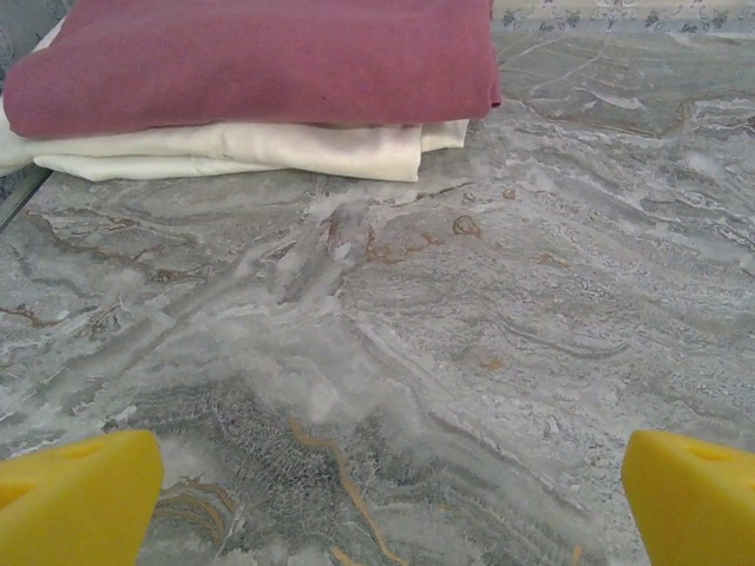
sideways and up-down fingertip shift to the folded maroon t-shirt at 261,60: 6.2 centimeters to the left; 7.3 centimeters up
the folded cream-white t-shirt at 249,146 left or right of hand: left
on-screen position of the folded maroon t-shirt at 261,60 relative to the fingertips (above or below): above
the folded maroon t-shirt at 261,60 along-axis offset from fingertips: 17.6 centimeters
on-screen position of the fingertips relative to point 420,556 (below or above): above
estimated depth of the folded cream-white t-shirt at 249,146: 24.0 centimeters
